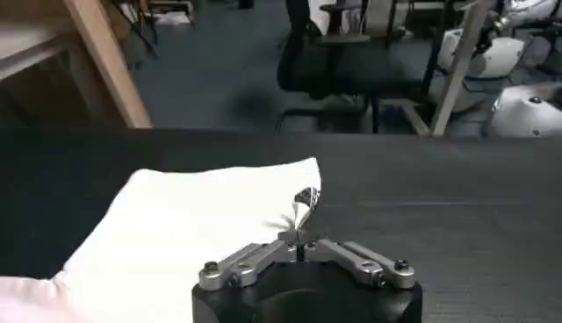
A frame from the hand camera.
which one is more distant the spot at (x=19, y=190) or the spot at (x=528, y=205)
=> spot at (x=19, y=190)
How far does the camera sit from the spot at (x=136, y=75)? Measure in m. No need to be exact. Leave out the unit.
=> 2.63
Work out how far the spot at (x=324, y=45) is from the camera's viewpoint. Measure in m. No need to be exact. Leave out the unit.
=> 1.16
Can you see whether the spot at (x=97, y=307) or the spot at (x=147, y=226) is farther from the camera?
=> spot at (x=147, y=226)
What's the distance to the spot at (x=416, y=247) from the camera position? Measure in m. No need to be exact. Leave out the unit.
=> 0.21
